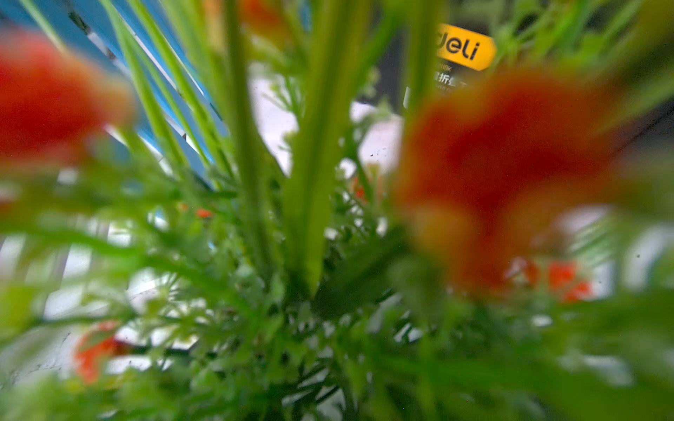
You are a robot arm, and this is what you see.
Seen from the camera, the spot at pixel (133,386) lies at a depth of 6.4 centimeters.
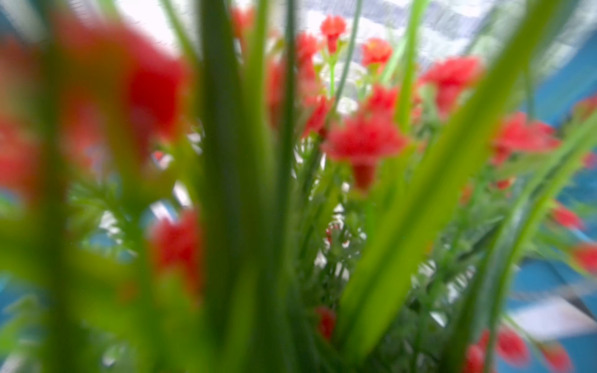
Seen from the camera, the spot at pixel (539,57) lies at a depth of 5.2 centimeters.
